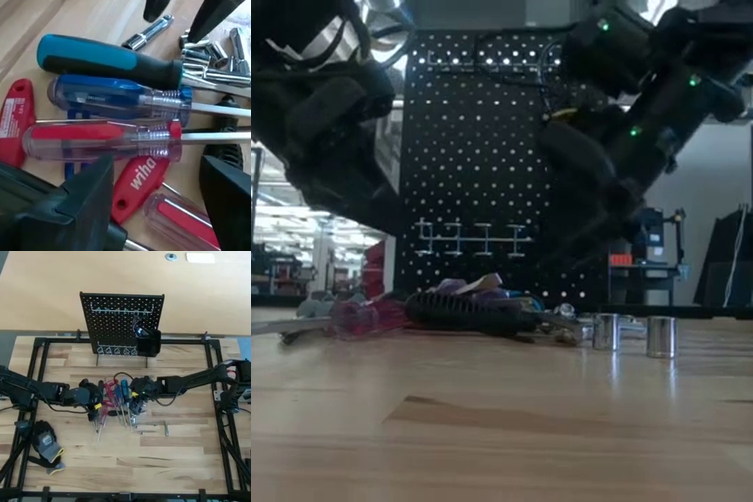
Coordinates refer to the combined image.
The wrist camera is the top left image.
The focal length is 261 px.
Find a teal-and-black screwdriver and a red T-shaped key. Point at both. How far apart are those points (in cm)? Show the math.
Teal-and-black screwdriver: pixel (108, 59), depth ≈ 20.3 cm
Red T-shaped key: pixel (136, 180), depth ≈ 17.2 cm
Offset in the image plane ≈ 9.0 cm
Depth offset = 20.3 - 17.2 = 3.1 cm
Straight-line distance = sqrt(offset in the image plane^2 + depth offset^2) = sqrt(9.0^2 + 3.1^2) = 9.5 cm
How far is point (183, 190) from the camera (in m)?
0.19
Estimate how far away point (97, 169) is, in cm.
9.0
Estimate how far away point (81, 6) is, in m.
0.28
